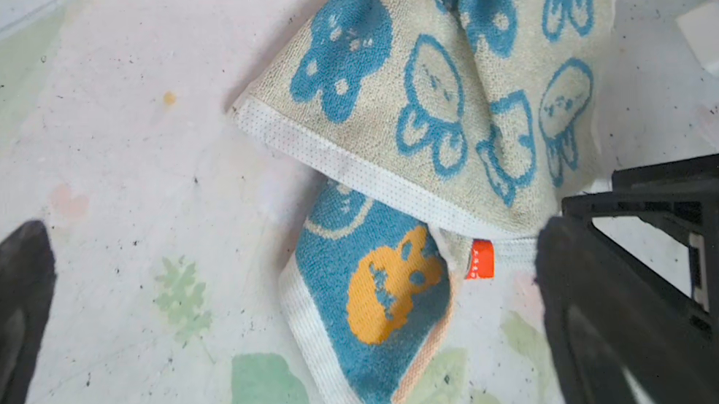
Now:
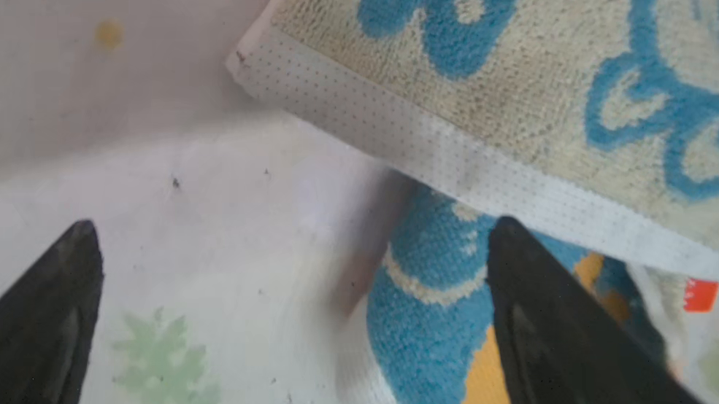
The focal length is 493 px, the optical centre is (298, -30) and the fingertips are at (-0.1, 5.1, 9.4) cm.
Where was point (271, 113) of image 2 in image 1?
[247, 142]
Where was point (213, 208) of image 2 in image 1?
[214, 196]
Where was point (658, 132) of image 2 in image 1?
[428, 144]
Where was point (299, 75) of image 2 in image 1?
[263, 118]
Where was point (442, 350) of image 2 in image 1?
[334, 266]
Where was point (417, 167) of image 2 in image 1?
[318, 164]
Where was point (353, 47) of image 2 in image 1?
[288, 106]
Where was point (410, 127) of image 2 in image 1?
[315, 144]
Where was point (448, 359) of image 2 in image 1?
[337, 273]
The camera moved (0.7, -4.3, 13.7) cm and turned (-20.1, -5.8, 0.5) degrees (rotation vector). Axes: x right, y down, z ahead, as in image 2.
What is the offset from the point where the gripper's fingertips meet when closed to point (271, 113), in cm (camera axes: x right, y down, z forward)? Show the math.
Match in image 1: (247, 142)
Lens distortion: small, but non-square pixels can throw off triangulation
Depth ≈ 12.7 cm
Right of the camera ≈ -0.7 cm
Down from the camera ≈ 3.4 cm
Offset = (right, down, depth) - fingertips = (-0.7, 3.4, 12.7) - (-0.1, 5.1, 9.4) = (-0.6, -1.7, 3.3) cm
Between the fingers? no
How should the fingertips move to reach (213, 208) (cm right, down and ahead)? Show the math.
Match in image 1: (214, 196)
Lens distortion: small
Corrected for the turn = (214, 196) rotated by (20.1, 5.8, -0.5) degrees = (271, 8)
Shift in y = 8 - 208 = -200 px
Pixels from centre = 8 - (-30) = 38 px
Depth = (focal length × move down - pixels from centre × move ahead) / shift = (493 × (-4.3) - 38 × 13.7) / (-200) = (-2119.9 - 520.6) / (-200) = -2640.5 / (-200) = 13.2 cm
Right of the camera ≈ -2.3 cm
Down from the camera ≈ 6.0 cm
Offset = (right, down, depth) - fingertips = (-2.3, 6.0, 13.2) - (-0.1, 5.1, 9.4) = (-2.2, 0.9, 3.8) cm
Between the fingers? no
